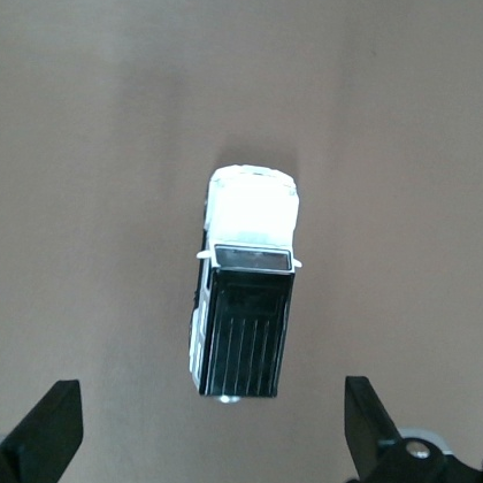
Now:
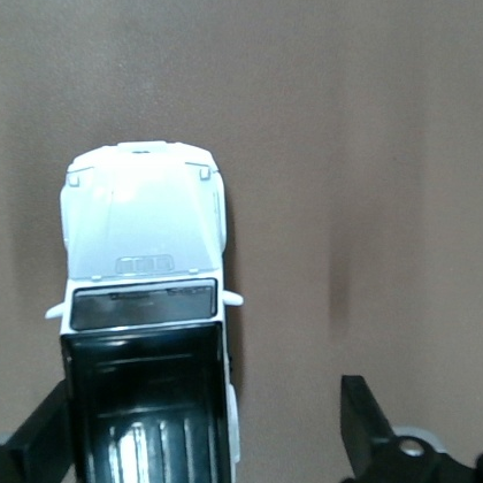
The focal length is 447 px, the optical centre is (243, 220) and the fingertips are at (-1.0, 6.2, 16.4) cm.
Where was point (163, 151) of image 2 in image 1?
[270, 174]
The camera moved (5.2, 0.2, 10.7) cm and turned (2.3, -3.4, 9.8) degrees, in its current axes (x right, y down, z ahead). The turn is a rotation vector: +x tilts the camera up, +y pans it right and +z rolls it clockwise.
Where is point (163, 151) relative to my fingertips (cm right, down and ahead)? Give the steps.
Match in image 1: (270, 174)
Lens distortion: small
Without the rotation = (270, 174) rotated by (-2.3, 3.4, -9.8) degrees = (290, 186)
Disparity in x = 290 - 163 = 127 px
Pixels from centre = 290 - 243 = 47 px
Depth = (focal length · move right - pixels from centre · move ahead) / disparity = (447 · 5.2 - 47 · 10.7) / 127 = (2324.4 - 502.9) / 127 = 1821.5 / 127 = 14.3 cm
Right of the camera = (x - centre x) · depth / focal length = (163 - 243) · 14.3 / 447 = -2.6 cm
Down from the camera = (y - centre y) · depth / focal length = (151 - 220) · 14.3 / 447 = -2.2 cm
Offset = (right, down, depth) - fingertips = (-2.6, -2.2, 14.3) - (-1.0, 6.2, 16.4) = (-1.6, -8.4, -2.1) cm
Is that point where the fingertips would close? no
